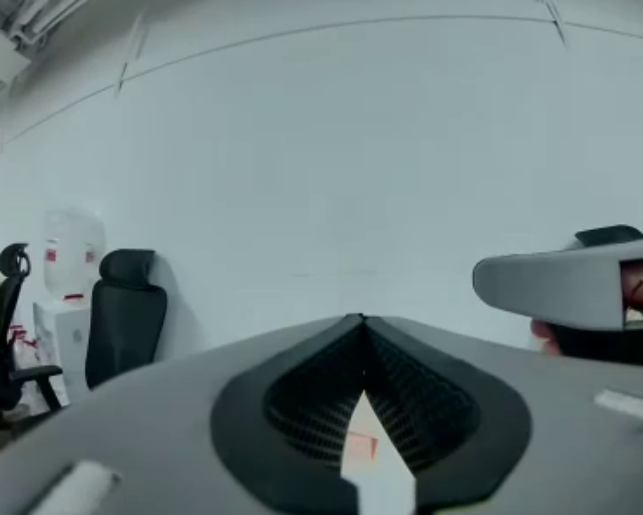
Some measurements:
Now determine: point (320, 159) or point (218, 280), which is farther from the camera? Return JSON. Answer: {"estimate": "point (218, 280)"}
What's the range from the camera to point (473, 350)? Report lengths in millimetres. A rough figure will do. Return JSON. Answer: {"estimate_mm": 80}
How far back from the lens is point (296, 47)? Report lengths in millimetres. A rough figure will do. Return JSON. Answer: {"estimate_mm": 983}
